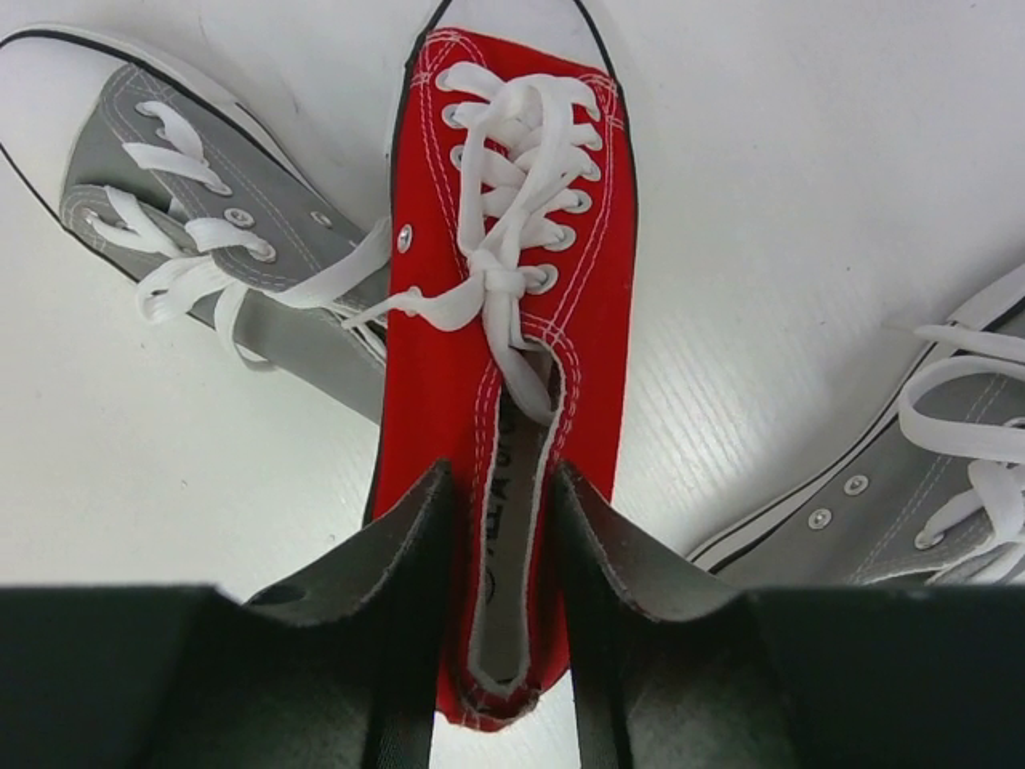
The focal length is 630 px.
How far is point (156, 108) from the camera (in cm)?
22.2
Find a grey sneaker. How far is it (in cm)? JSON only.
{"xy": [151, 164], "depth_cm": 21.0}
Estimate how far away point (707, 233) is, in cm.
25.6
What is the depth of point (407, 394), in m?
0.15
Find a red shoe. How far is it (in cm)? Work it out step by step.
Location: (514, 201)
Edges: (389, 354), (623, 372)
Size in pixels = sqrt((623 - 389)^2 + (372 - 354)^2) = 235 px
Actual size ≈ 5.9 cm
Distance = focal length * actual size / size in pixels = 630 * 5.9 / 235 = 15.8 cm
